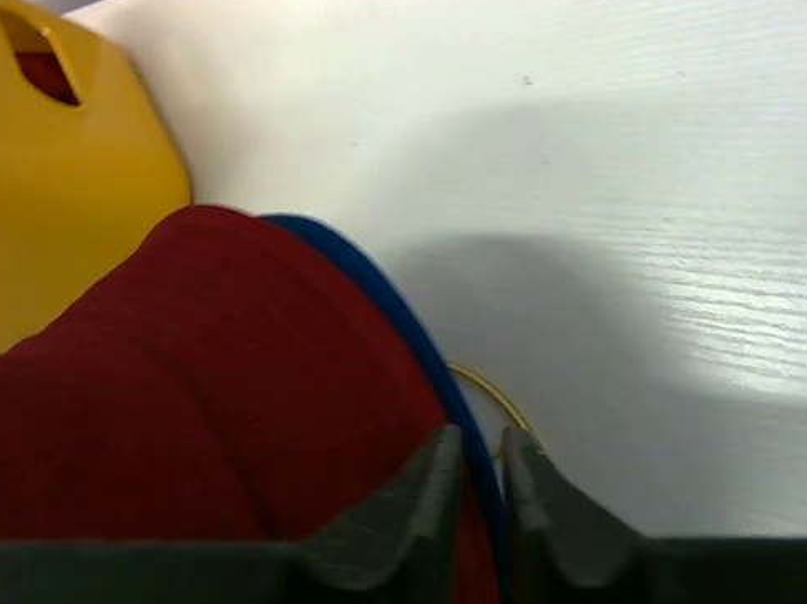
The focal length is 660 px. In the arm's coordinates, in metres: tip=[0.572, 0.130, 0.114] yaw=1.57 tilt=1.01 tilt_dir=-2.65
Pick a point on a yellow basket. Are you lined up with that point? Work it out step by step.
Yellow basket: at (78, 180)
Spot straight below the gripper: (648, 396)
Gap right in the picture ≈ -0.277 m
Gap up in the picture ≈ 0.101 m
Picture right, in the arm's axes = (cos(yaw), sin(yaw)) = (cos(1.57), sin(1.57)) = (0.001, 1.000)
Picture up, in the arm's axes = (-sin(yaw), cos(yaw)) = (-1.000, 0.001)
Move = gap right × picture right + gap up × picture up = -0.277 × (0.001, 1.000) + 0.101 × (-1.000, 0.001) = (-0.101, -0.277) m
Goal = tip + move = (0.572, 0.130) + (-0.101, -0.277) = (0.471, -0.147) m
Length of the move = √((-0.101)² + (-0.277)²) = 0.295 m
Lined up (within 0.02 m)? 0.295 ≥ 0.02, so no
